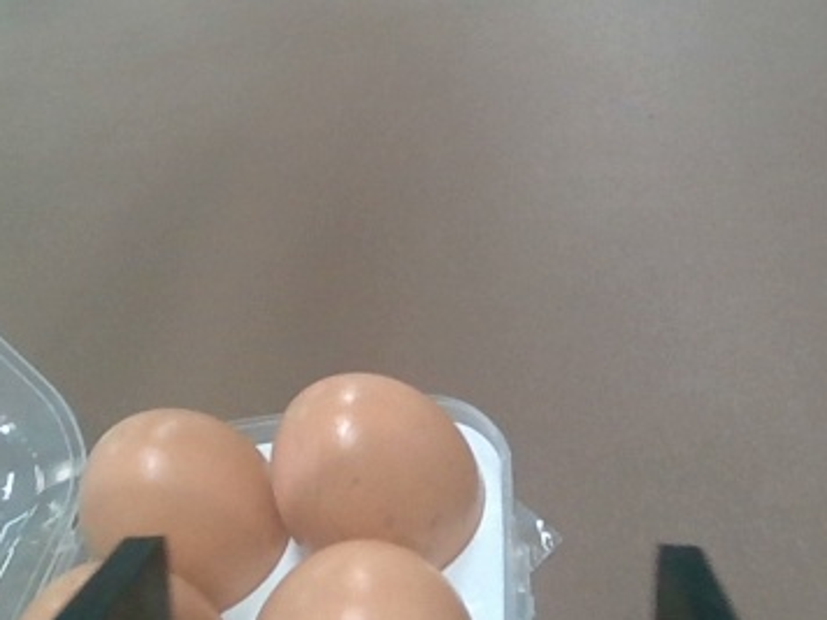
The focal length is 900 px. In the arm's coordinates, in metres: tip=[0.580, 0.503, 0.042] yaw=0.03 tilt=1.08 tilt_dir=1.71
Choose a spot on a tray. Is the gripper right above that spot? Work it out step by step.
Tray: at (514, 565)
Where the gripper would land: (420, 588)
Gap right in the picture ~ 0.015 m
Gap up in the picture ~ 0.011 m
Picture right, in the arm's axes = (cos(yaw), sin(yaw)) = (cos(0.03), sin(0.03)) = (1.000, 0.030)
Picture up, in the arm's axes = (-sin(yaw), cos(yaw)) = (-0.030, 1.000)
Move = gap right * picture right + gap up * picture up = 0.015 * (1.000, 0.030) + 0.011 * (-0.030, 1.000) = (0.015, 0.011) m
Target = tip + move = (0.580, 0.503) + (0.015, 0.011) = (0.595, 0.514) m
Length of the move = sqrt(0.015**2 + 0.011**2) = 0.019 m
Lined up (within 0.02 m)? 0.019 < 0.02, so yes
